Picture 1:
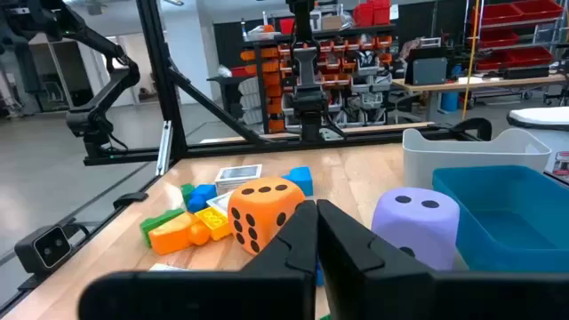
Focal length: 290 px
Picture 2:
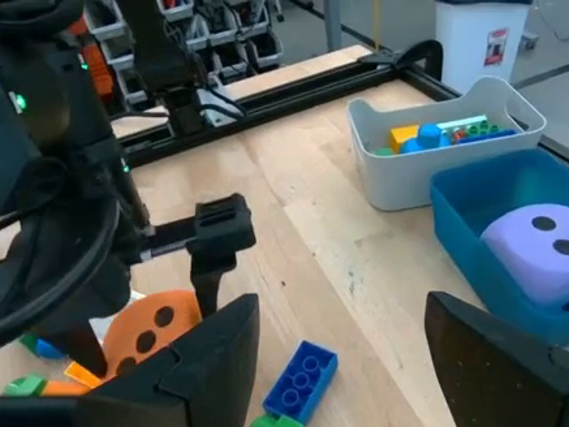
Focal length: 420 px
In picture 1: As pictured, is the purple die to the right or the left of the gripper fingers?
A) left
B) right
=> B) right
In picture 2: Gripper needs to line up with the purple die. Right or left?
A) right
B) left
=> A) right
